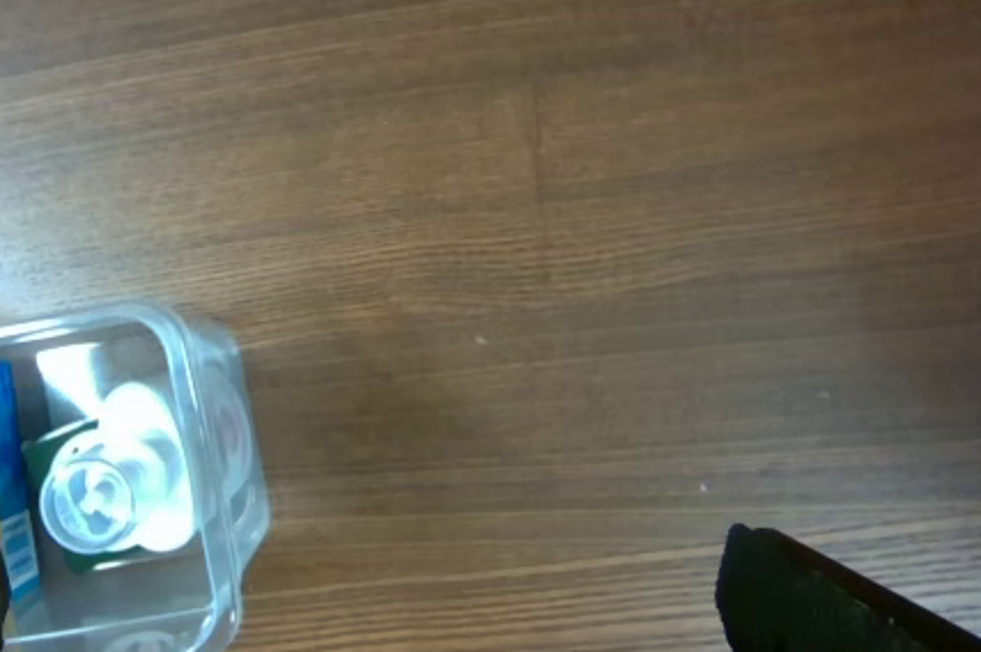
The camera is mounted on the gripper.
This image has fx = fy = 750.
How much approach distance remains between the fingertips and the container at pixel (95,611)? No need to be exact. 19 centimeters
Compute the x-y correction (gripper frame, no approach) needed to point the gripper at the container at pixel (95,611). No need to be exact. left 14 centimeters; down 23 centimeters
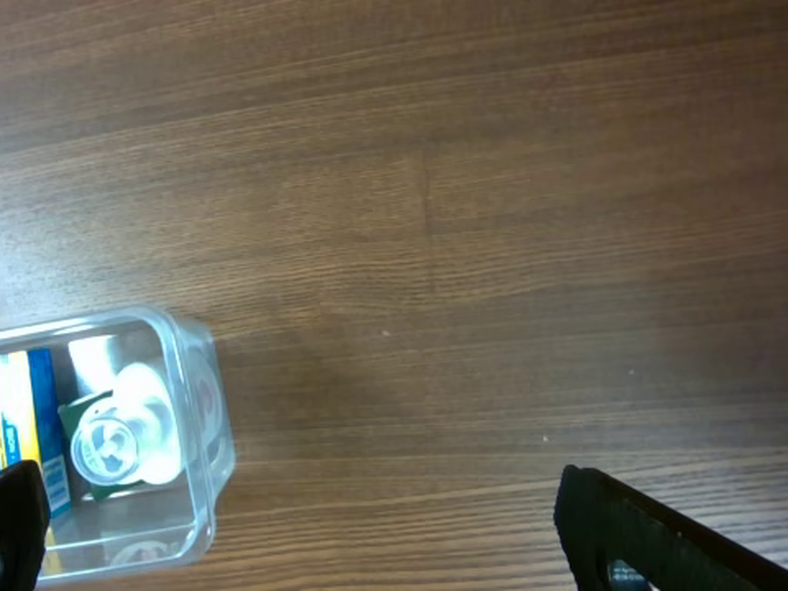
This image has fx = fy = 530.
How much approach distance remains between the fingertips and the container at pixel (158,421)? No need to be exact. 18 centimeters
